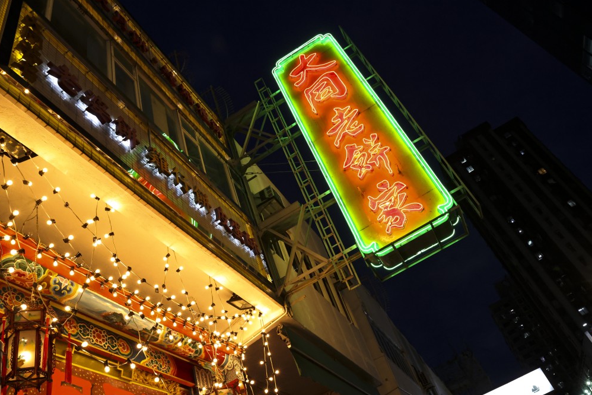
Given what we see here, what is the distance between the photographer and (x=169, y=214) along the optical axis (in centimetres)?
635

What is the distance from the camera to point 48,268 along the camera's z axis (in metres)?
5.32

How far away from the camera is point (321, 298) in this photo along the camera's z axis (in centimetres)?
1229

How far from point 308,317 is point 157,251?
4.26 m

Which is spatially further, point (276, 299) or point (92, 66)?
point (276, 299)

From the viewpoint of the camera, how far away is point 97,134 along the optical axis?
591cm

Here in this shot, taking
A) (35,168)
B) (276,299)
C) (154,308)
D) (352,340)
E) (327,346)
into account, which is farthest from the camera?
(352,340)

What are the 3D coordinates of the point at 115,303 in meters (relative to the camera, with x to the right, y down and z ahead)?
(-2.56, 1.50, 6.12)

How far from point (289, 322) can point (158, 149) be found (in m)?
4.29

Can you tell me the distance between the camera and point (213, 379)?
8.13m

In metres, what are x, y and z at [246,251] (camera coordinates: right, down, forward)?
(-1.01, 1.11, 8.80)

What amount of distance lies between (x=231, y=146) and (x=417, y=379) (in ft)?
53.4

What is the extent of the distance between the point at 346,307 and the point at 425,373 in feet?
40.8

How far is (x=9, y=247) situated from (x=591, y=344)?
3201 centimetres

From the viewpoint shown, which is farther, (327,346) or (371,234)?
(327,346)

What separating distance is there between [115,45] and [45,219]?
4.41 metres

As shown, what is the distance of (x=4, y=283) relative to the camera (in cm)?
511

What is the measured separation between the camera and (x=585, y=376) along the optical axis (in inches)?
1786

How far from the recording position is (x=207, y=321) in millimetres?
8321

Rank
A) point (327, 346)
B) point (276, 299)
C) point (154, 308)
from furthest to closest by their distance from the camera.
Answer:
point (327, 346) > point (276, 299) > point (154, 308)

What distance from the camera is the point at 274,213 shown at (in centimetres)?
1077

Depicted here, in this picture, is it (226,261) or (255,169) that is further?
(255,169)

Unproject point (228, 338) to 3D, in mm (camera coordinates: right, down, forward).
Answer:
(-1292, 2684, 8212)
